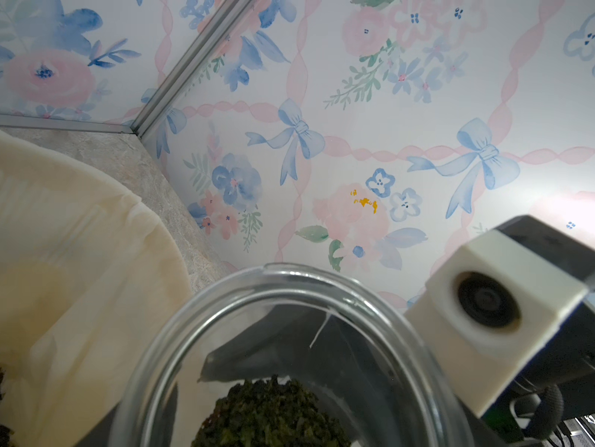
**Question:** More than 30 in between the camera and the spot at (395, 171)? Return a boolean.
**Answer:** false

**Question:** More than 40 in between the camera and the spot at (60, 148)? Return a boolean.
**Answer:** false

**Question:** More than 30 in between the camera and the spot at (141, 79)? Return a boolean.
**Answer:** false

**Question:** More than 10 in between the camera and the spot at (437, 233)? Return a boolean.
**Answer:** true

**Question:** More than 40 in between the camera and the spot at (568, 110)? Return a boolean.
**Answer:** false

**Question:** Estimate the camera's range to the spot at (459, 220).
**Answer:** Roughly 56.6 cm.

